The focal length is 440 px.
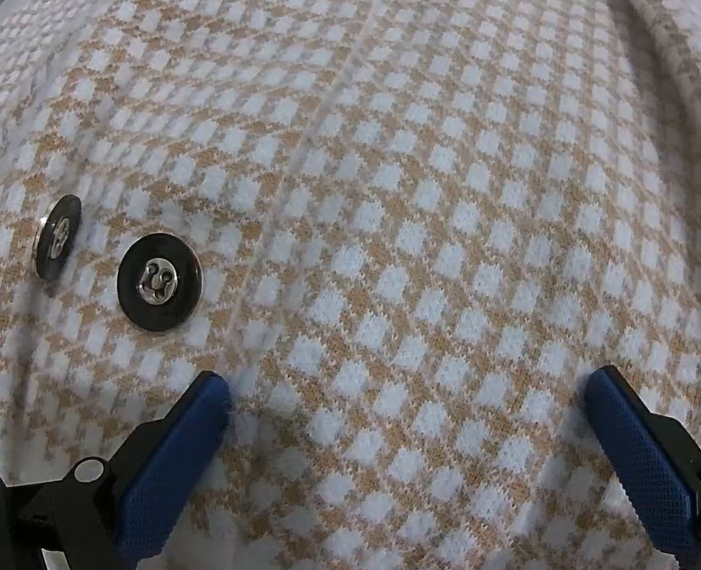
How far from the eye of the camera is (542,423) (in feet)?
0.279

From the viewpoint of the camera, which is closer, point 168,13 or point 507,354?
point 507,354

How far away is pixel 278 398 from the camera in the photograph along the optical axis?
0.300 ft

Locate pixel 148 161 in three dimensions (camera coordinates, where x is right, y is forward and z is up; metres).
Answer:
(-0.058, 0.109, 0.033)

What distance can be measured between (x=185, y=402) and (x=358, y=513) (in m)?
0.043

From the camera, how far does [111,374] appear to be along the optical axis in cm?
9.6

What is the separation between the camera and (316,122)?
112mm

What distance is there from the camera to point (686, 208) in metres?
0.096

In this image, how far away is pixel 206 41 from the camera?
12.4cm

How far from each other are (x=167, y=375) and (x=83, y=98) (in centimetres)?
8.2

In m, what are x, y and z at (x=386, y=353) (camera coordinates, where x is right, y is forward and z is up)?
(0.008, 0.092, -0.015)

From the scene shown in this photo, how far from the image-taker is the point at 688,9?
101 millimetres

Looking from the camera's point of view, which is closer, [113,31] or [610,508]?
[610,508]

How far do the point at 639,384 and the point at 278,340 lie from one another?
86mm

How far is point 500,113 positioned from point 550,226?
1.49 inches

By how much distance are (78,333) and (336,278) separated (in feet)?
0.235

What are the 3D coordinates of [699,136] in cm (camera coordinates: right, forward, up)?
(11.0, 9.9, 4.6)

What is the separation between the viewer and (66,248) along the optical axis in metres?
0.102

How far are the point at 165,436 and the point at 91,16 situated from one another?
0.135 m

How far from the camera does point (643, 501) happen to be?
0.205 ft
